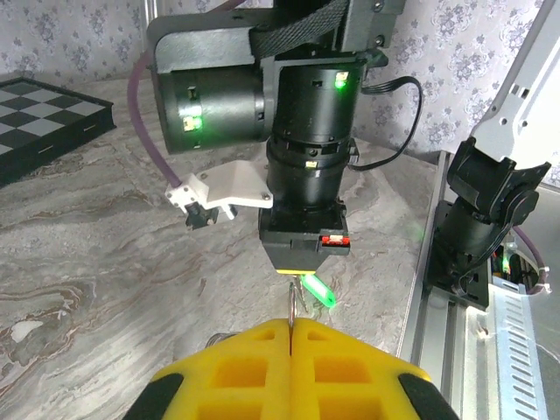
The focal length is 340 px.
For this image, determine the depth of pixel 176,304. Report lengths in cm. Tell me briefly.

That's 32.3 cm.

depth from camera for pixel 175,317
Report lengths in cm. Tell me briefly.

31.2 cm from the camera.

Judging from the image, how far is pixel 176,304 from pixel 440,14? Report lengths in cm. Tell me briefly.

They're about 63.3 cm apart.

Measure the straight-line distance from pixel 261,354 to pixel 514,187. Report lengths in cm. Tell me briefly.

~36.9 cm

